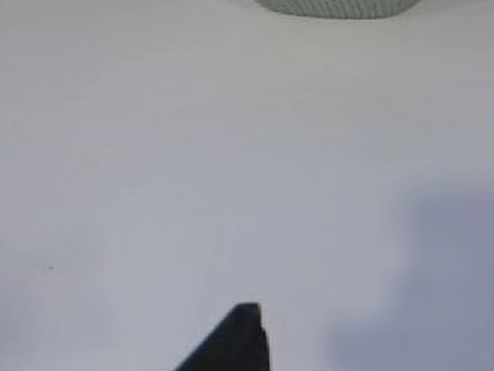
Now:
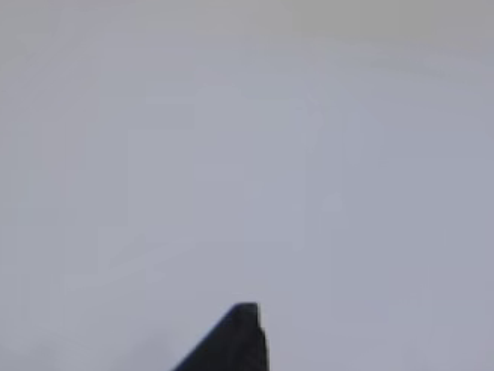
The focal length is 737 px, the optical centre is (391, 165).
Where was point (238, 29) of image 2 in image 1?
[227, 116]
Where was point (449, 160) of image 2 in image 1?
[440, 258]
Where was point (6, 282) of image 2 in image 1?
out of view
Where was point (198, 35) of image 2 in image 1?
[188, 125]
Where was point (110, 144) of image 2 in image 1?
[119, 251]
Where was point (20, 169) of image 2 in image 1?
[36, 282]
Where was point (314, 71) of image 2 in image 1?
[305, 163]
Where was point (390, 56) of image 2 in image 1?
[378, 144]
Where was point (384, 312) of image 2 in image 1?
out of view
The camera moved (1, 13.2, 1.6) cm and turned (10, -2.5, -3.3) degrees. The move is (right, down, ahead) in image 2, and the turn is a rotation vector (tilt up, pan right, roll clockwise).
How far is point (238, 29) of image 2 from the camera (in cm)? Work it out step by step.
Match in image 1: (227, 116)
Lens distortion: small
With the camera's turn undone = (227, 116) rotated by (-10, 2.5, 3.3) degrees = (259, 236)
Shift in y = 236 - 29 = 207 px
Pixels from centre = 236 - 165 = 71 px
Depth = (focal length * move down - pixels from centre * move ahead) / shift = (737 * 13.2 - 71 * 1.6) / 207 = (9728.4 - 113.6) / 207 = 9614.8 / 207 = 46.4 cm
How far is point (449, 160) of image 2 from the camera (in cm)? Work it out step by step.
Match in image 1: (440, 258)
Lens distortion: small
With the camera's turn undone = (440, 258) rotated by (-10, 2.5, 3.3) degrees = (466, 397)
Shift in y = 397 - 160 = 237 px
Pixels from centre = 397 - 165 = 232 px
Depth = (focal length * move down - pixels from centre * move ahead) / shift = (737 * 13.2 - 232 * 1.6) / 237 = (9728.4 - 371.2) / 237 = 9357.2 / 237 = 39.5 cm
